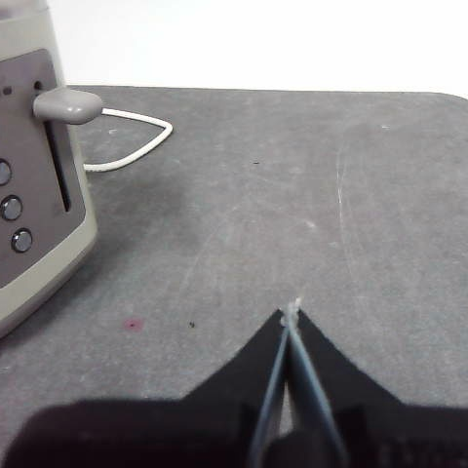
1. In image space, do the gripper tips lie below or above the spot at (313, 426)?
Above
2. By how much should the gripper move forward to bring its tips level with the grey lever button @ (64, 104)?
Approximately 127 millimetres
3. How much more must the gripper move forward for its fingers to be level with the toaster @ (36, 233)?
Approximately 123 millimetres
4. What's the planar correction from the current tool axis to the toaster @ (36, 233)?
Left 150 millimetres, then down 20 millimetres
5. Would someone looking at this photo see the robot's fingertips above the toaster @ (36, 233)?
No
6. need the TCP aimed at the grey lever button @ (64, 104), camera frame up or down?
Up
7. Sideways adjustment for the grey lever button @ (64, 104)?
Left 122 millimetres
